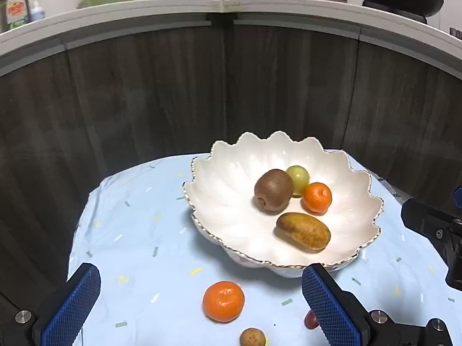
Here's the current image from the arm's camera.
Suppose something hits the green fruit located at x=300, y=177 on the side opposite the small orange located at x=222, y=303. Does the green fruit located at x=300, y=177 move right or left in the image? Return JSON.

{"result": "left"}

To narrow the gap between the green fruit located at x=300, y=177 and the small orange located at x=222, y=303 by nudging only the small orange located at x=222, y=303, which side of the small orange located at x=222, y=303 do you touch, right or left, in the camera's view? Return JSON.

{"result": "left"}

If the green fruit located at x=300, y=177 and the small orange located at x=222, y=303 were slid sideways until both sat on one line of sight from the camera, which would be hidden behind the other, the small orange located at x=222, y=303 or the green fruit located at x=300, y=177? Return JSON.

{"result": "the green fruit"}

